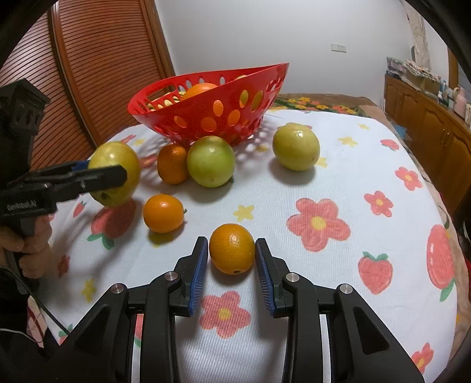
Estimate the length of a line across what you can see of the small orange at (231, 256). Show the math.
Real size ~ 3.4 cm
Edges: (231, 223), (231, 275)
Apparent size = 275 - 223 = 52 px
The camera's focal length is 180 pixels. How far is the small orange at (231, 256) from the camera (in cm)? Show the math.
Depth = focal length * real size / apparent size = 180 * 3.4 / 52 = 11.8 cm
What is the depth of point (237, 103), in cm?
16.1
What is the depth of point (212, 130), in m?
0.190
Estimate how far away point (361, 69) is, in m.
1.214
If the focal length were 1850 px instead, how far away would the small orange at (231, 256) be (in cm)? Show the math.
Depth = focal length * real size / apparent size = 1850 * 3.4 / 52 = 121.0 cm
